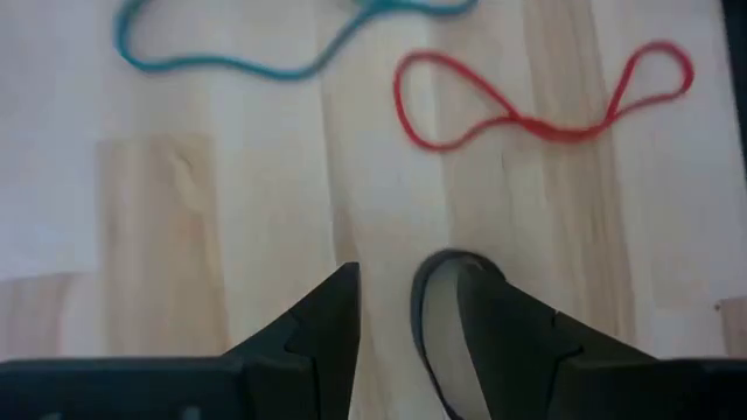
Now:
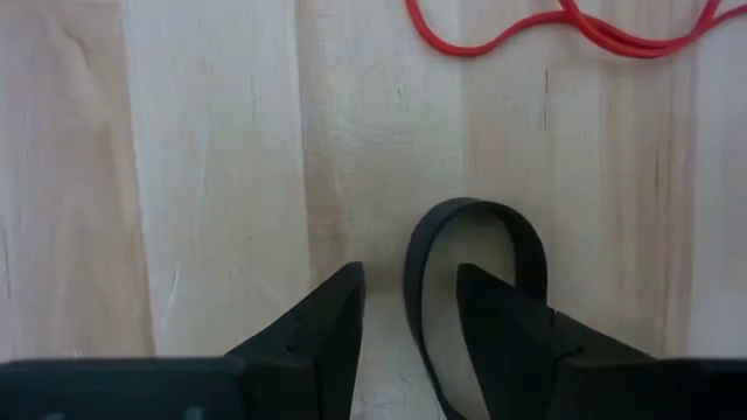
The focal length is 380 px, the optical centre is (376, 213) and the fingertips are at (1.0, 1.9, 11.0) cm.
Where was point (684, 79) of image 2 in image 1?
[605, 154]
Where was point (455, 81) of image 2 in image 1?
[437, 168]
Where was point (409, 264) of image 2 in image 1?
[412, 297]
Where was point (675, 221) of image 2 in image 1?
[614, 259]
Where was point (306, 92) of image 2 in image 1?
[333, 181]
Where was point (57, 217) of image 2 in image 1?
[167, 285]
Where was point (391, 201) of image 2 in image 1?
[397, 254]
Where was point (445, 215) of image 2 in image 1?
[437, 259]
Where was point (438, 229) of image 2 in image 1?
[431, 273]
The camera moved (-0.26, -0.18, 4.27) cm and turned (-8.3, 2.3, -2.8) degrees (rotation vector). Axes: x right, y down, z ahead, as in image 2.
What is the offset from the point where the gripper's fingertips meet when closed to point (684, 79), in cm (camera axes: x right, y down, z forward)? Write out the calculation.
In image 1: (605, 154)
Lens distortion: small
With the camera's turn undone = (605, 154) rotated by (8.3, -2.3, 2.8) degrees = (595, 109)
Disparity in x = 595 - 684 = -89 px
Pixels from centre = 595 - 376 = 219 px
Depth = (focal length · move right - pixels from centre · move ahead) / disparity = (380 · (-0.26) - 219 · 4.27) / (-89) = (-98.8 - 935.13) / (-89) = -1033.93 / (-89) = 11.6 cm
Right of the camera ≈ 9.6 cm
Down from the camera ≈ -4.2 cm
Offset = (right, down, depth) - fingertips = (9.6, -4.2, 11.6) - (1.0, 1.9, 11.0) = (8.6, -6.1, 0.6) cm
Would the fingertips close on that exact spot? no
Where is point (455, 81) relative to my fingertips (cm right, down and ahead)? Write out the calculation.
In image 1: (437, 168)
Lens distortion: small
With the camera's turn undone = (437, 168) rotated by (8.3, -2.3, 2.8) degrees = (426, 114)
Disparity in y = 114 - 81 = 33 px
Pixels from centre = 114 - 213 = -99 px
Depth = (focal length · move down - pixels from centre · move ahead) / disparity = (380 · (-0.18) - (-99) · 4.27) / 33 = (-68.4 - (-422.73)) / 33 = 354.33 / 33 = 10.7 cm
Right of the camera = (x - centre x) · depth / focal length = (455 - 376) · 10.7 / 380 = 2.2 cm
Down from the camera = (y - centre y) · depth / focal length = (81 - 213) · 10.7 / 380 = -3.7 cm
Offset = (right, down, depth) - fingertips = (2.2, -3.7, 10.7) - (1.0, 1.9, 11.0) = (1.2, -5.6, -0.3) cm
Would the fingertips close on that exact spot? no
